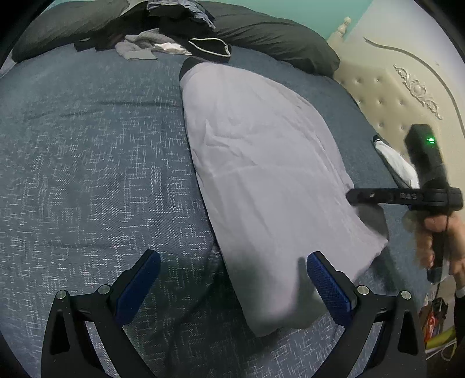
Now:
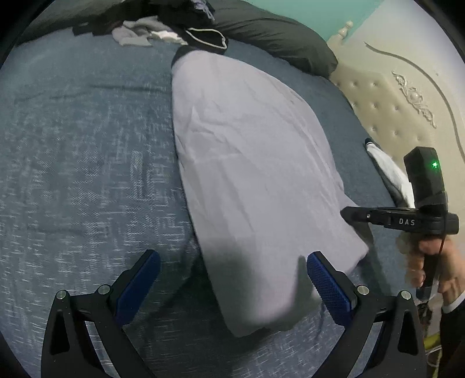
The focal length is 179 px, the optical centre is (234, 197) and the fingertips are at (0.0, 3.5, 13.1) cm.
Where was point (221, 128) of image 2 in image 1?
[236, 141]
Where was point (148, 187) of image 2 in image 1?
[169, 201]
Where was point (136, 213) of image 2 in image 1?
[159, 226]
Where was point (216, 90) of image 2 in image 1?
[227, 102]
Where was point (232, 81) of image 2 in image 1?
[240, 91]
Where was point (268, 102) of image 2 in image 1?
[277, 111]
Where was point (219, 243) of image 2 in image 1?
[238, 249]
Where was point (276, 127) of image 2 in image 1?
[286, 135]
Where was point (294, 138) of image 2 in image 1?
[304, 143]
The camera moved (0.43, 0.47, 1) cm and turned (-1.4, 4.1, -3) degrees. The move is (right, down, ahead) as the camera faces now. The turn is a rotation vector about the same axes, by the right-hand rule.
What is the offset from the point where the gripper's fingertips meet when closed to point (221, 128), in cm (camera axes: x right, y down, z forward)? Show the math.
Match in image 1: (236, 141)
Lens distortion: small
Corrected for the turn = (236, 141) rotated by (1.4, -4.1, 3) degrees = (226, 136)
Parallax in y = 136 − 128 = 8 px, too small to triangulate
Depth ≈ 15.9 cm
Right of the camera ≈ -1.1 cm
Down from the camera ≈ -6.4 cm
Offset = (right, down, depth) − fingertips = (-1.1, -6.4, 15.9) − (0.0, 3.5, 13.1) = (-1.1, -9.9, 2.8) cm
If I closed now, would that point be between the fingertips? no
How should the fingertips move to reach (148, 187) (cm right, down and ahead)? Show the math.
Match in image 1: (169, 201)
Lens distortion: small
Corrected for the turn = (169, 201) rotated by (1.4, -4.1, 3) degrees = (154, 193)
Parallax in x = 154 − 148 = 6 px, too small to triangulate
Depth ≈ 15.5 cm
Right of the camera ≈ -8.0 cm
Down from the camera ≈ -0.9 cm
Offset = (right, down, depth) − fingertips = (-8.0, -0.9, 15.5) − (0.0, 3.5, 13.1) = (-8.0, -4.4, 2.4) cm
If I closed now, would that point be between the fingertips? no
